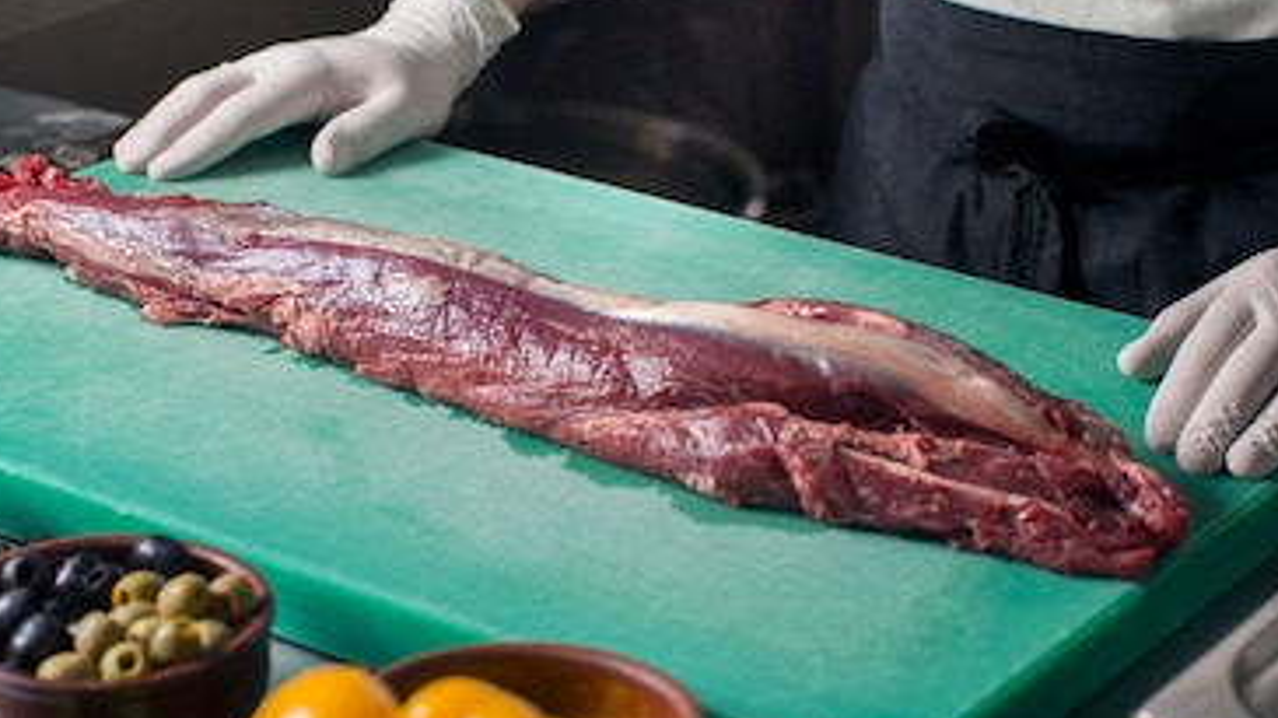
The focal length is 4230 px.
The camera is separated from the raw meat by 160 centimetres.
The camera is separated from the point at <460, 43> by 196 centimetres.
The camera is separated from the point at <957, 92> by 195 centimetres.
The camera is separated from the white latex glove at pixel <334, 82> by 189 centimetres.
The camera is separated from the point at <705, 593> by 149 centimetres.
The camera is separated from the point at <407, 61> by 190 centimetres.
In the real scene, the white latex glove at pixel <334, 82> and the point at <407, 61> are separated by 4 centimetres, point to point.
